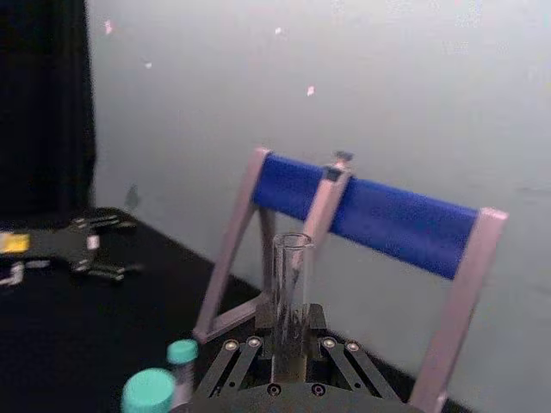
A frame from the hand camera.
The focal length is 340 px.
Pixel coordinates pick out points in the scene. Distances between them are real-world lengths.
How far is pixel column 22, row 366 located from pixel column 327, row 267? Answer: 41.1 cm
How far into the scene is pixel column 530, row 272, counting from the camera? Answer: 37.6 cm
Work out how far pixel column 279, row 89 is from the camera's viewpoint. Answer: 55.1 cm
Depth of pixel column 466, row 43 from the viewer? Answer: 38.0 cm
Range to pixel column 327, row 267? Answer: 54.0 cm
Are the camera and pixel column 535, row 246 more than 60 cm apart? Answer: No
